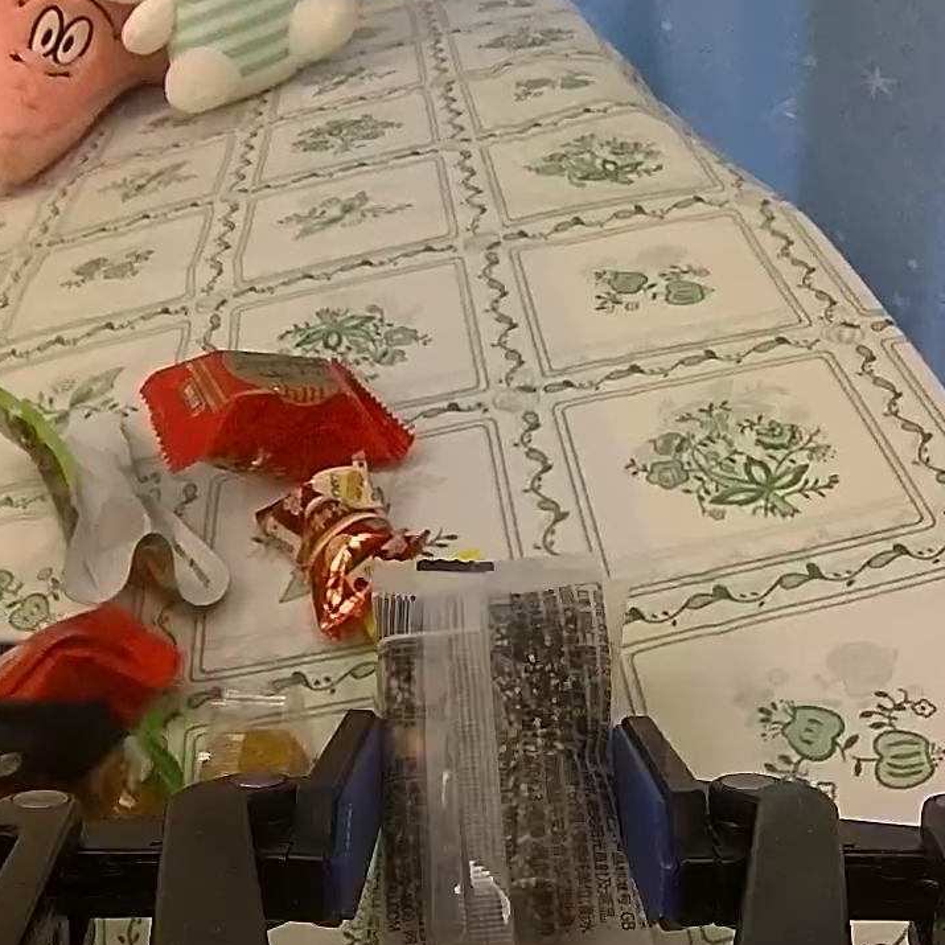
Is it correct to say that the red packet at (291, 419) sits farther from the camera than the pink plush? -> no
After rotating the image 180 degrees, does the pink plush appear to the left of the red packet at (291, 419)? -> no
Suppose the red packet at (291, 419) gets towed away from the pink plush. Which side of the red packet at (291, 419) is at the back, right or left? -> left
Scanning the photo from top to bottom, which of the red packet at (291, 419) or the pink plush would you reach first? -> the pink plush
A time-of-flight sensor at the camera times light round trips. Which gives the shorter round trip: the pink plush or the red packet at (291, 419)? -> the red packet
